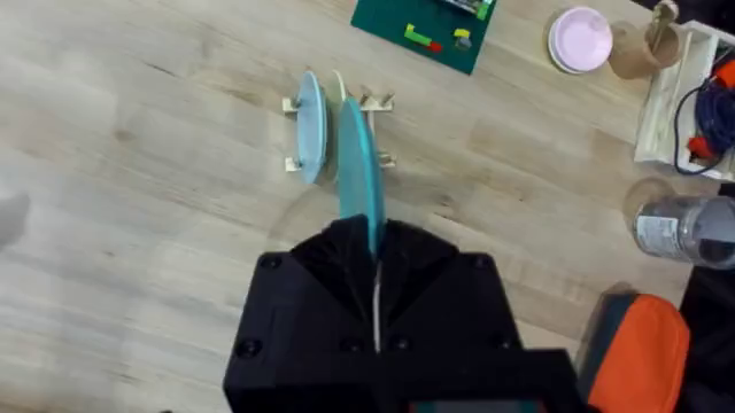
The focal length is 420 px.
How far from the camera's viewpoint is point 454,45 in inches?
20.44

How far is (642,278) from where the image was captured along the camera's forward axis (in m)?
0.577

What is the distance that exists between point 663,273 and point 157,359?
659mm

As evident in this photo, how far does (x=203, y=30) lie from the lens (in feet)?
1.551

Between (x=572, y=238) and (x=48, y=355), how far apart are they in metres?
0.635

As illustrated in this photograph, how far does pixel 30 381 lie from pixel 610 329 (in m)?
0.680

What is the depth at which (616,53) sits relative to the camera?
54.5 cm

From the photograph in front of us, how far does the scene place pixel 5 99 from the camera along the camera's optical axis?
1.446 feet

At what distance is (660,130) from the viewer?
21.94 inches

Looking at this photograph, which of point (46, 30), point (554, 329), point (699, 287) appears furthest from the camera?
point (699, 287)

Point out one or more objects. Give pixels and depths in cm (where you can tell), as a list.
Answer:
- bottle (687, 230): 49.5 cm
- white tray (673, 98): 54.9 cm
- pink lid (580, 37): 53.7 cm
- turquoise plate (357, 172)
- dish rack (370, 106): 49.2 cm

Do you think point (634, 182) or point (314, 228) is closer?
point (314, 228)

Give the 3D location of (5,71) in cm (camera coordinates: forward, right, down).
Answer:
(44.0, -38.6, -13.6)

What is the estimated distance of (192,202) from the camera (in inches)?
18.69

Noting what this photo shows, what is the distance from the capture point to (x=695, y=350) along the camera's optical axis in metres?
1.064

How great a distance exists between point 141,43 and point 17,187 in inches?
7.96

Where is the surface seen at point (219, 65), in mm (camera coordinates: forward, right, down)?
(477, -173, -153)

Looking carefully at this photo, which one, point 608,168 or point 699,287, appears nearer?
point 608,168
